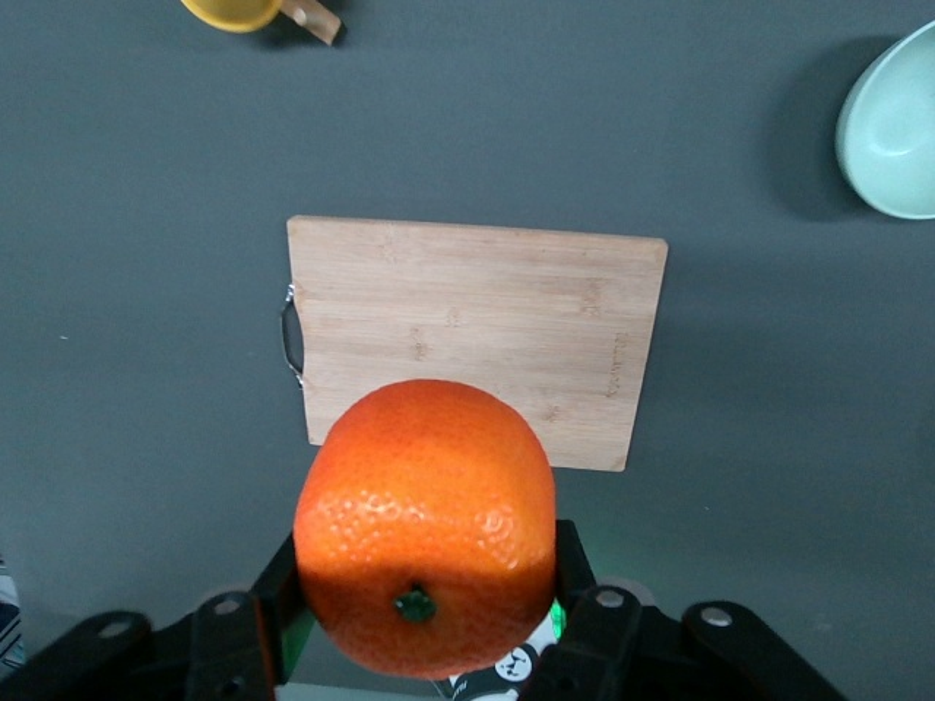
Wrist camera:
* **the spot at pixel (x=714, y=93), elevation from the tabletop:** 0.0 cm
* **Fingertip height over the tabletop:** 37.7 cm
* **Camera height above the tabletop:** 49.8 cm
